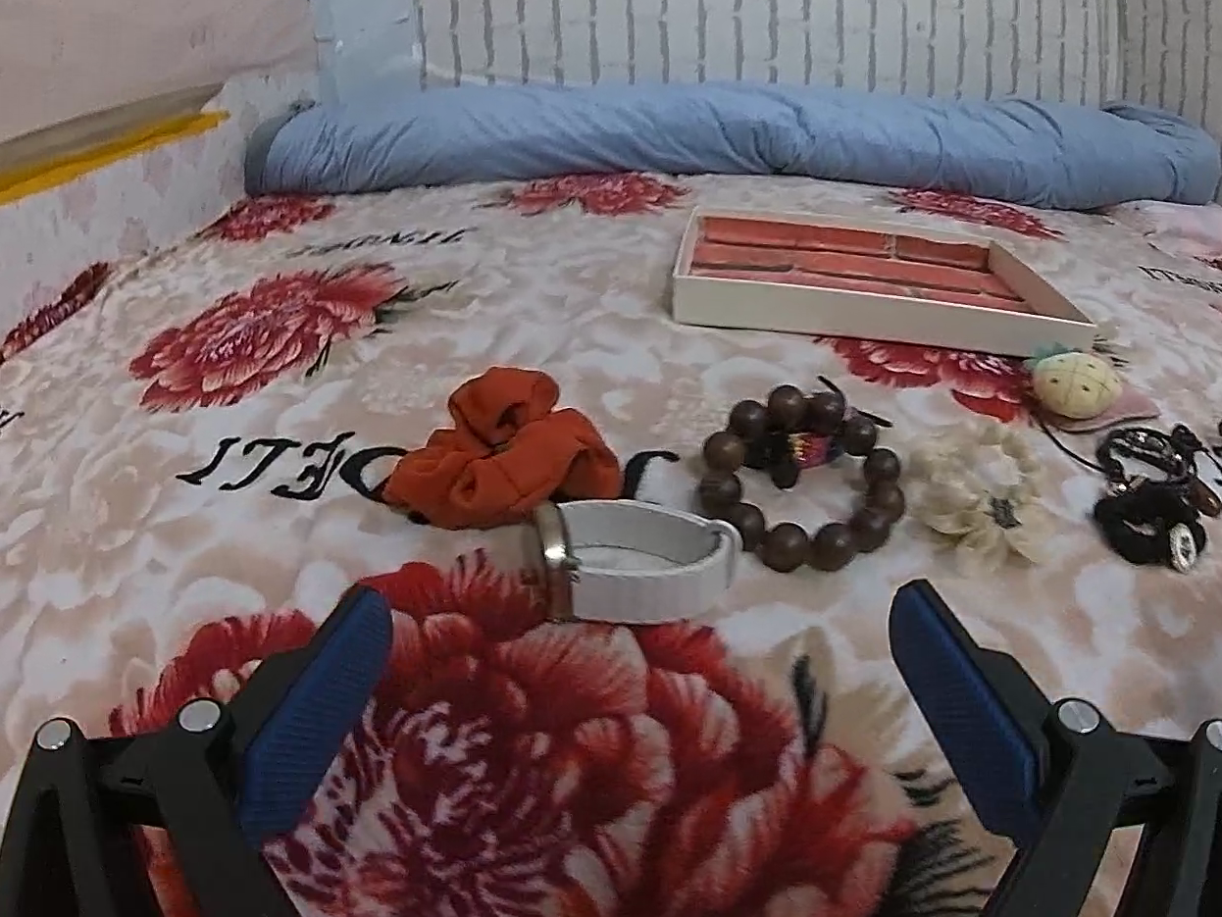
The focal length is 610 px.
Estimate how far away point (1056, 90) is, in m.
1.137
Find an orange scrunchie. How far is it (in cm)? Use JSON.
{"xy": [482, 474], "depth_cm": 23.7}
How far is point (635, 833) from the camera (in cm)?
13.4
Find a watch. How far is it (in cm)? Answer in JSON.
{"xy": [645, 545], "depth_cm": 24.2}
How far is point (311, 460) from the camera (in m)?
0.290
